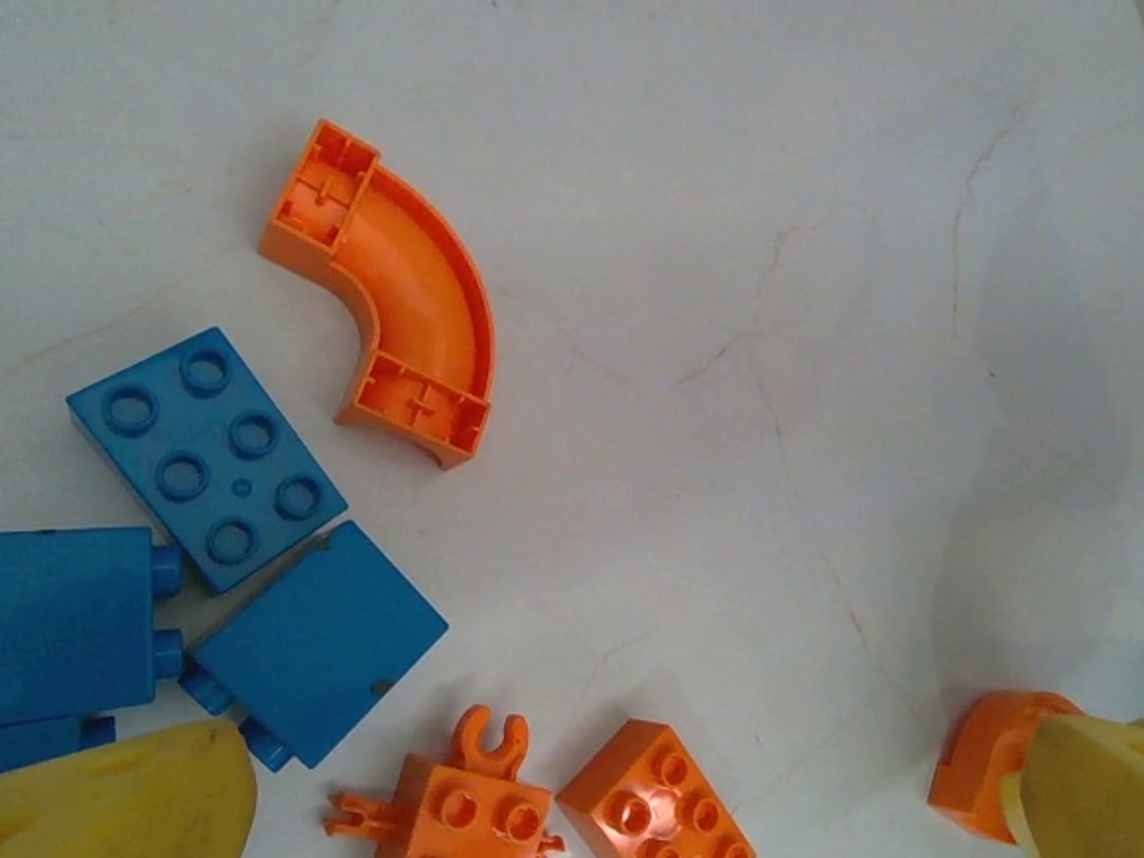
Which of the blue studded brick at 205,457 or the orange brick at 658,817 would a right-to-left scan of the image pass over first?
the orange brick
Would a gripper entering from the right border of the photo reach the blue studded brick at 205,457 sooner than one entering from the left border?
no
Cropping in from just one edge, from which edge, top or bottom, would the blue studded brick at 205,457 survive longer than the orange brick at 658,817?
bottom
